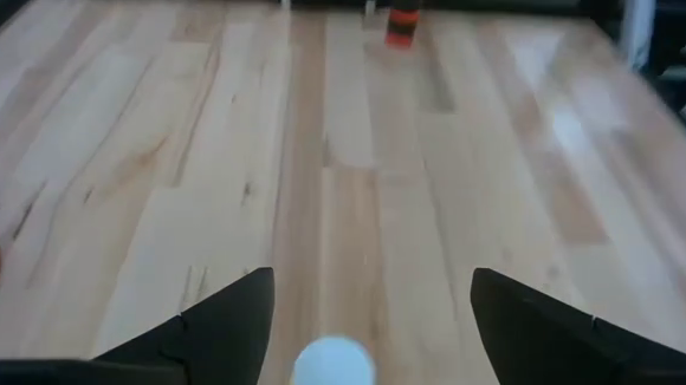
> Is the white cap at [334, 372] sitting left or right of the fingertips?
It's left for the white cap at [334, 372].
